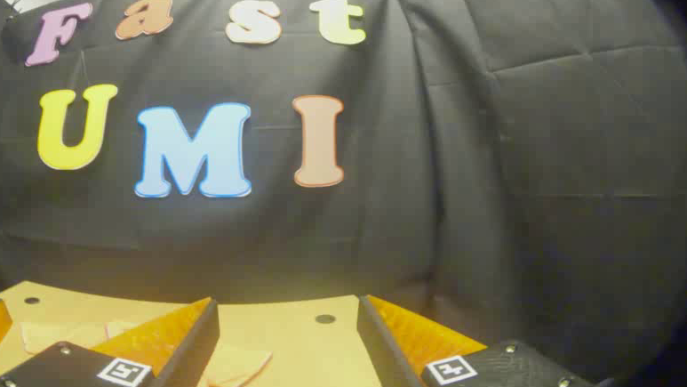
**Report the depth value at point column 489, row 47. (in millimeters) Number only.**
590

**How far back from the lens is point column 225, row 185 in millimeters? Number only.**
748

**distance from camera to point column 46, row 195 in millimeters? Number only.**
525

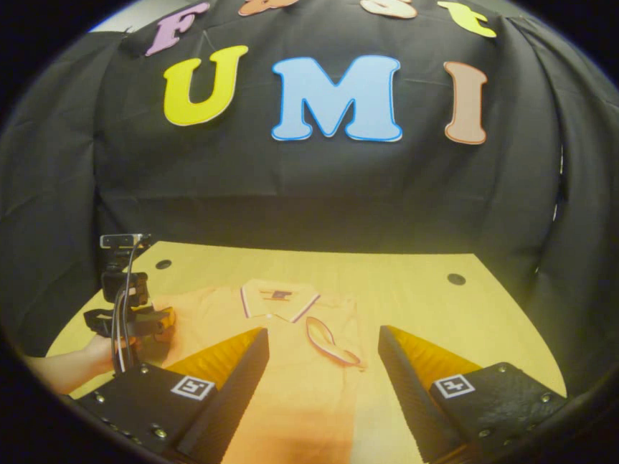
**Report the depth value at point column 410, row 371. (in millimeters) Number only.**
81

**How far back from the lens is point column 470, row 242 in millimeters? Number only.**
614

**distance from camera to point column 186, row 164 in millimeters? Number only.**
647

